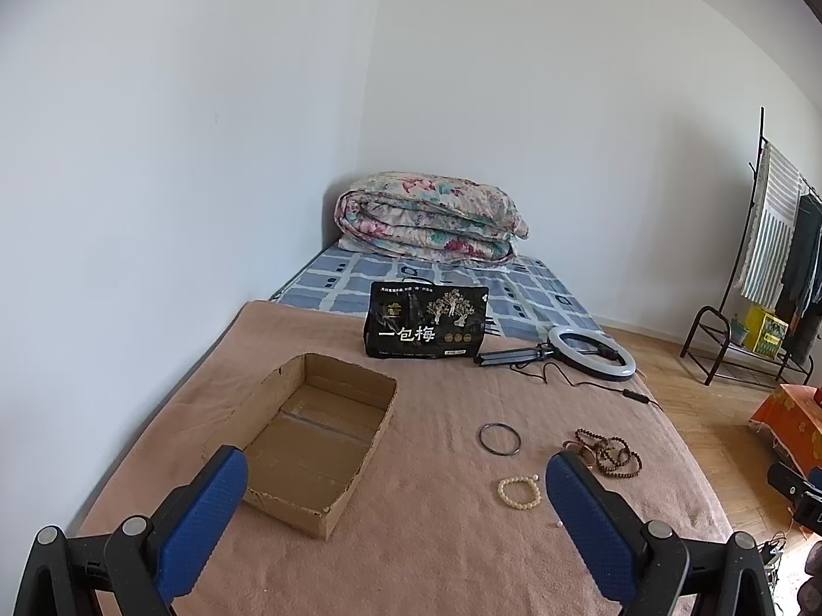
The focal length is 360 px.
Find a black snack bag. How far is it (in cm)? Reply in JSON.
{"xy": [429, 321], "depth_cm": 69.4}
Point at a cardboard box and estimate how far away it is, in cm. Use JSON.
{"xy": [312, 423], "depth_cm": 50.9}
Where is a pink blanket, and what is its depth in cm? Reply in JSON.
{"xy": [429, 573], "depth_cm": 33.3}
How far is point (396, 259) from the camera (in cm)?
134.8
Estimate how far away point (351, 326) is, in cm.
79.0
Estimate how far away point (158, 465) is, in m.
0.39
